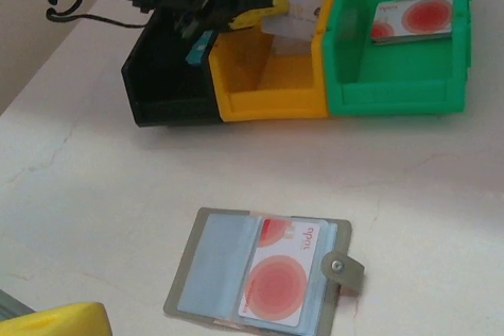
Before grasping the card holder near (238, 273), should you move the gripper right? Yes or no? no
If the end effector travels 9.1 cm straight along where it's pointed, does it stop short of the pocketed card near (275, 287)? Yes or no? yes
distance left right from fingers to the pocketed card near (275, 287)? About 3.2 cm to the left.
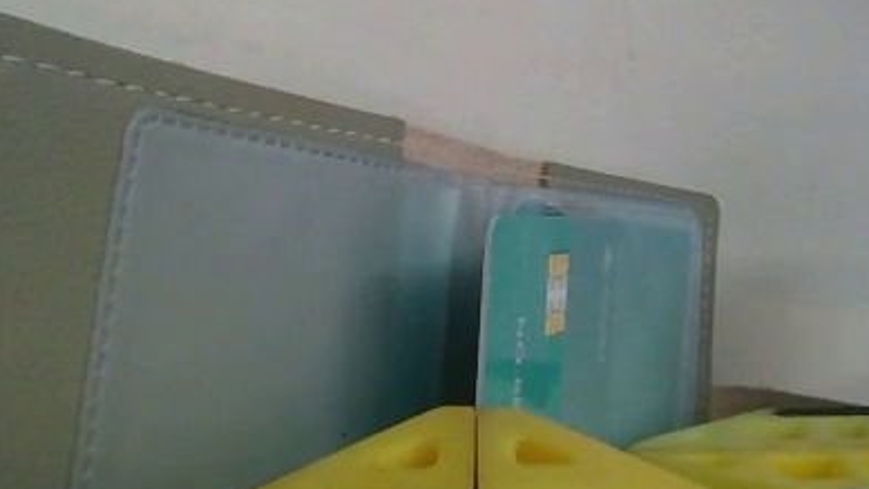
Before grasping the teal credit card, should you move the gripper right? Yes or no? yes
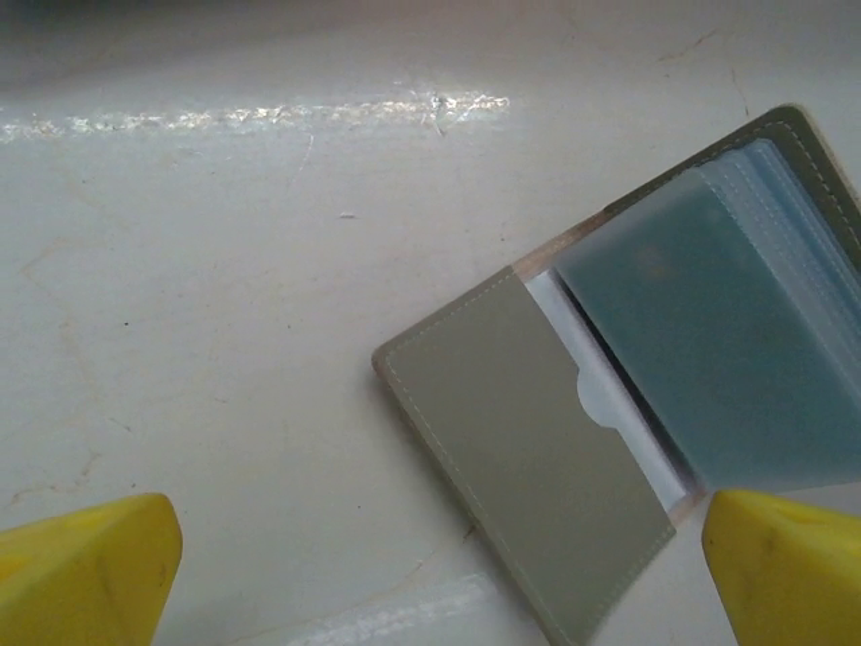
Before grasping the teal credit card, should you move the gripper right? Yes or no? yes
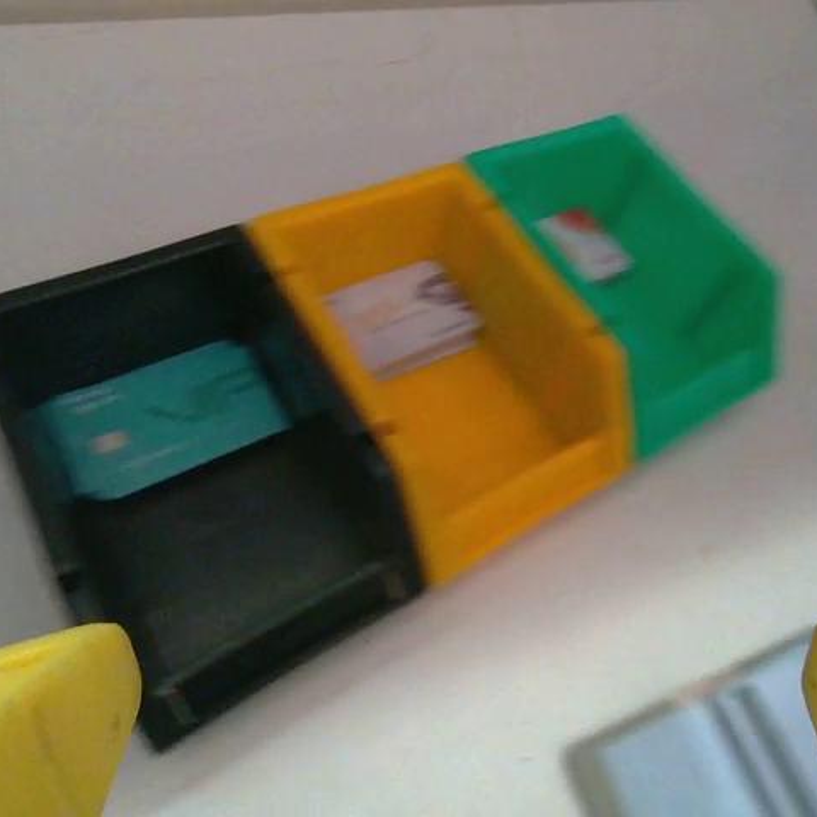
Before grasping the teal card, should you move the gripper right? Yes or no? no
